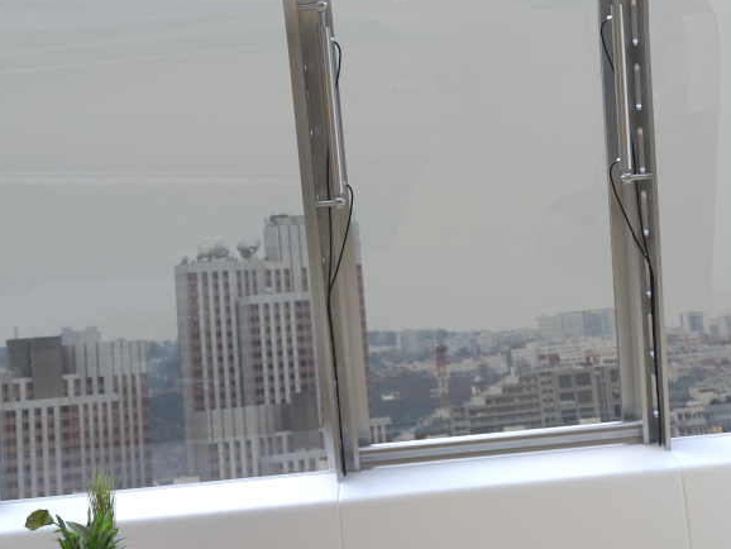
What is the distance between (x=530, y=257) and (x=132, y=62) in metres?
2.09

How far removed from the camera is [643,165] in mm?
5204

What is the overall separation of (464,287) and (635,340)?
0.85 m

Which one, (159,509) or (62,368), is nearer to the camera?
(159,509)

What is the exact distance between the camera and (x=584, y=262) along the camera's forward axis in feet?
17.6

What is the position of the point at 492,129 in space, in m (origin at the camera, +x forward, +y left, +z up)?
(5.27, -0.60, 0.69)

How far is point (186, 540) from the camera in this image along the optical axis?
16.6 feet

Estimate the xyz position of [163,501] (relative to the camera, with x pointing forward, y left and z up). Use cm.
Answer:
(524, 91, -103)

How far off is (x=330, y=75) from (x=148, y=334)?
1554 mm

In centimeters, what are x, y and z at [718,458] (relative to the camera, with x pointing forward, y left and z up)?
(505, -161, -84)

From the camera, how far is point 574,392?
18.0 ft

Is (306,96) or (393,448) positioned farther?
(393,448)

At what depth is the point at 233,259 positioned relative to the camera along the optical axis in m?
5.40

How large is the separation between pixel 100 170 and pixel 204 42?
775mm

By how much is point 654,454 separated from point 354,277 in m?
1.63

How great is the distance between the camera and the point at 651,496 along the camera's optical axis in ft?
16.4

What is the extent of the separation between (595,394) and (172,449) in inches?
81.9

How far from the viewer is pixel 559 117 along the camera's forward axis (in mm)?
5259

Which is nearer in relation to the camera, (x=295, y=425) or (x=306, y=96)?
(x=306, y=96)

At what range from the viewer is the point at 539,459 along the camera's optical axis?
526 centimetres

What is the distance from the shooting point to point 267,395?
18.1 ft
